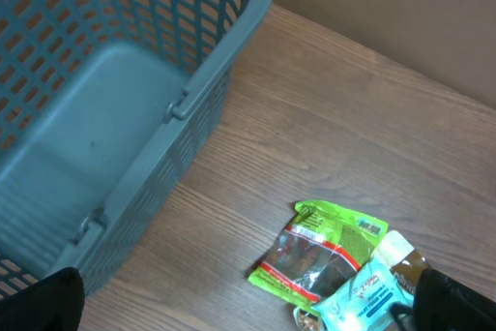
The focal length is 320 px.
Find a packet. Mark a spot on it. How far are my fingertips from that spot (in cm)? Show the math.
Where the fingertips would meet: at (241, 286), depth ≈ 9.5 cm
Packet: at (330, 238), depth ≈ 43.7 cm
Forward = object depth − fingertip depth = 43.7 − 9.5 = 34.2 cm
Right of the fingertips ≈ 12.0 cm
Down from the fingertips ≈ 5.4 cm
Total distance = √(forward² + right² + down²) = √(34.2² + 12.0² + 5.4²) = 36.6 cm
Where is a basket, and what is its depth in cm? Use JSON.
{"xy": [80, 82], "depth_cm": 50.2}
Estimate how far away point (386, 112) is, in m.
0.542
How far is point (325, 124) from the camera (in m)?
0.531
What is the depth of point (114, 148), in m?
0.480
